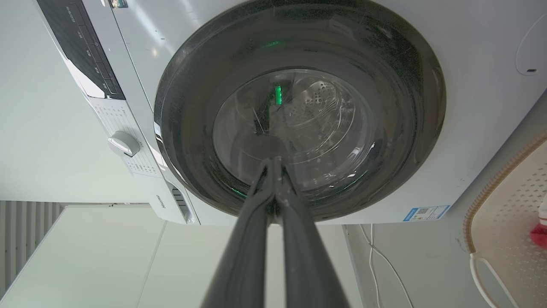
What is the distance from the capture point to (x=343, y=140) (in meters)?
0.445

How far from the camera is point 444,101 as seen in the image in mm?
338

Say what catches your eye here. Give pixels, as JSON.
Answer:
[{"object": "laundry basket", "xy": [508, 214]}]

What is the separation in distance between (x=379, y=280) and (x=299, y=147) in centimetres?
98.3

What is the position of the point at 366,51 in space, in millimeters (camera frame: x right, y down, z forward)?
(123, -131, 273)

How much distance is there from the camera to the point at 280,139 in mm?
456

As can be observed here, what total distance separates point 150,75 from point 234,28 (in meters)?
0.179

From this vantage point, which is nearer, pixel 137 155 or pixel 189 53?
pixel 189 53

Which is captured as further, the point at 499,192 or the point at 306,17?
the point at 499,192

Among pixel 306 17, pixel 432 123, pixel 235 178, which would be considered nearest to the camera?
pixel 306 17

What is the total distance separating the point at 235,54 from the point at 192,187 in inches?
11.47

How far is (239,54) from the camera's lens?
10.90 inches

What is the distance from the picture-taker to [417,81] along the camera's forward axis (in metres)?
0.298

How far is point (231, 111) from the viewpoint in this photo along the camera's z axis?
374 millimetres

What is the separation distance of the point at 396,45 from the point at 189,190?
1.482ft

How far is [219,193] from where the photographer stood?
475mm

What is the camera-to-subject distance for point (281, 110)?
40.7 centimetres

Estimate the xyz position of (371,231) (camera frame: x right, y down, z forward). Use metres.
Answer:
(0.526, 0.421, 1.105)
